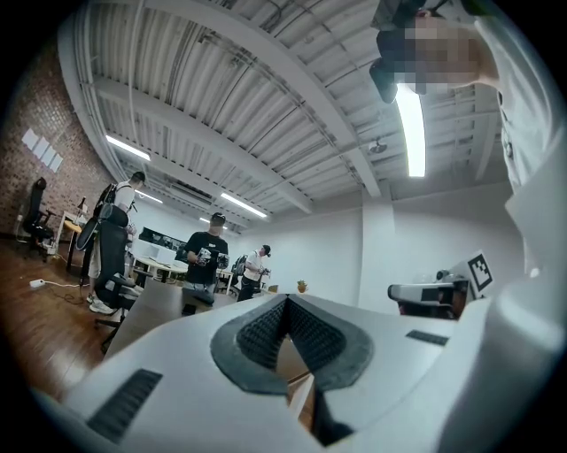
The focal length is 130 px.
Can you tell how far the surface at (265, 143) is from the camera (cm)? ~197.2 cm
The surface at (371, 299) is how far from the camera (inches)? ~65.7 in
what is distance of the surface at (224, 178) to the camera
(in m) ~2.985 m
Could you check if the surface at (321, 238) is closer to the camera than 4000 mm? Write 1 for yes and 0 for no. 1
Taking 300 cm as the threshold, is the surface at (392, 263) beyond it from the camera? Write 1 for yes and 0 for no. 0
